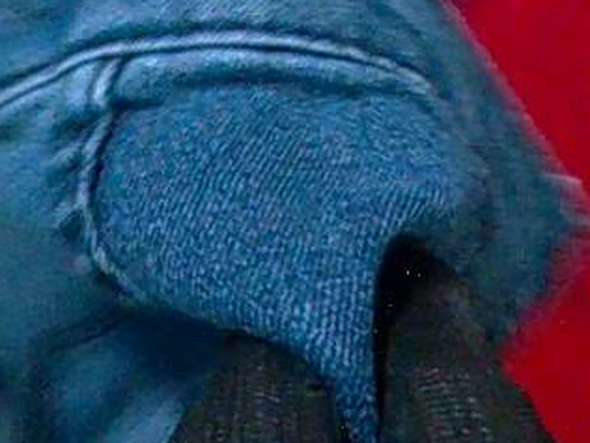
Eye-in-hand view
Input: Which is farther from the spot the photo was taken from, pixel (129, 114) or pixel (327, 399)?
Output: pixel (129, 114)
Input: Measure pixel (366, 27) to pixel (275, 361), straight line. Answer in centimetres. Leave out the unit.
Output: 4.9
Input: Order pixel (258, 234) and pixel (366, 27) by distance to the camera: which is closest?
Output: pixel (258, 234)
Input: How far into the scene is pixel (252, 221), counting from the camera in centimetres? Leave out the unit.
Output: 7.9
